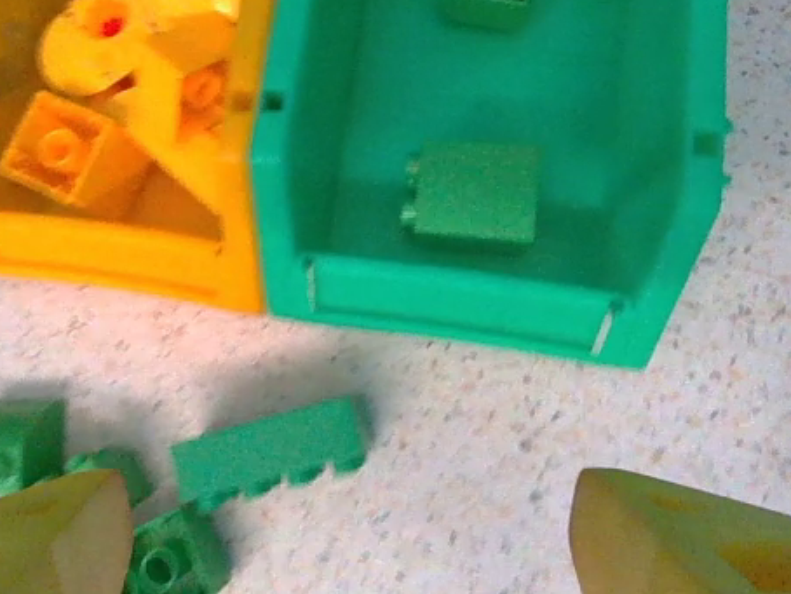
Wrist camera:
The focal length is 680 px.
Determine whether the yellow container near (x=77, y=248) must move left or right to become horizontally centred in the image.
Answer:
right
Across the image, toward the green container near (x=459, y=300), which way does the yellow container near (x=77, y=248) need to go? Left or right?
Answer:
right
